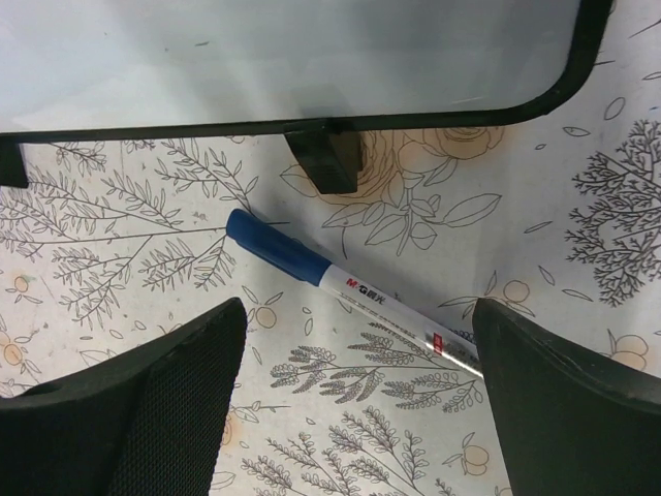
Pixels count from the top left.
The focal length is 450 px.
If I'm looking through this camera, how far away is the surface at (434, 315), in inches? Roughly 6.4in.
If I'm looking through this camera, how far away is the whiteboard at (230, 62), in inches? Roughly 4.6in.
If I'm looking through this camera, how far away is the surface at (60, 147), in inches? Roughly 7.9in.
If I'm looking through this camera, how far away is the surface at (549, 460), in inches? Roughly 3.4in.
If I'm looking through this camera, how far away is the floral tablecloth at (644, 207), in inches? Roughly 5.2in.
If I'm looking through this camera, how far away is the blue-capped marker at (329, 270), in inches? Roughly 6.5in.
